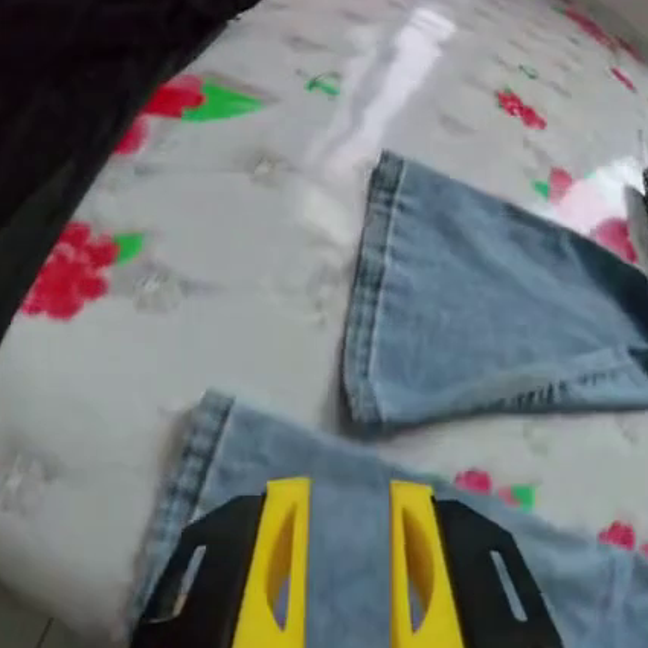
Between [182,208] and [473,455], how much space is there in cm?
23.4

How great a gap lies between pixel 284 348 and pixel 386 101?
272 mm

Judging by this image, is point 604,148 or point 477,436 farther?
point 604,148

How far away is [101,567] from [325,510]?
11.5 centimetres

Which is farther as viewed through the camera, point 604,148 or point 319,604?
point 604,148

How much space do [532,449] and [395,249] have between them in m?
0.161

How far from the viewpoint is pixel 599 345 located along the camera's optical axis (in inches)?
12.31

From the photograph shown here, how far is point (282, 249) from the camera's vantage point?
0.888 ft

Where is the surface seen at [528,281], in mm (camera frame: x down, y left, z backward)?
(-42, -156, -321)

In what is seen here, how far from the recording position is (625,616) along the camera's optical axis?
200 millimetres

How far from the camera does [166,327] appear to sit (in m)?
0.228

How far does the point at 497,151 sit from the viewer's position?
396 mm

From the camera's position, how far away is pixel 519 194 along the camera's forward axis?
1.224 feet

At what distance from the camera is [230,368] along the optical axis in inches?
8.88

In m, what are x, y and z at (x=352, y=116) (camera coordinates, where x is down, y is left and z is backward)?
(-0.177, -0.021, -0.356)

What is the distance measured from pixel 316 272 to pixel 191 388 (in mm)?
104

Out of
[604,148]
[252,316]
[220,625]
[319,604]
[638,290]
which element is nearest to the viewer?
[220,625]

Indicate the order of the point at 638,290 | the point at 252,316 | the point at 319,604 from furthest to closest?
the point at 638,290, the point at 252,316, the point at 319,604

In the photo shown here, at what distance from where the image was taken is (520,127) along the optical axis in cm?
43.9

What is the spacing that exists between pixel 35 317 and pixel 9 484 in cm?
8.9

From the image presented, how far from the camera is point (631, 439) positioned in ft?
0.926

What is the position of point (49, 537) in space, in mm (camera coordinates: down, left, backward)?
(87, 133, -161)

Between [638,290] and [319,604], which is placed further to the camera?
[638,290]
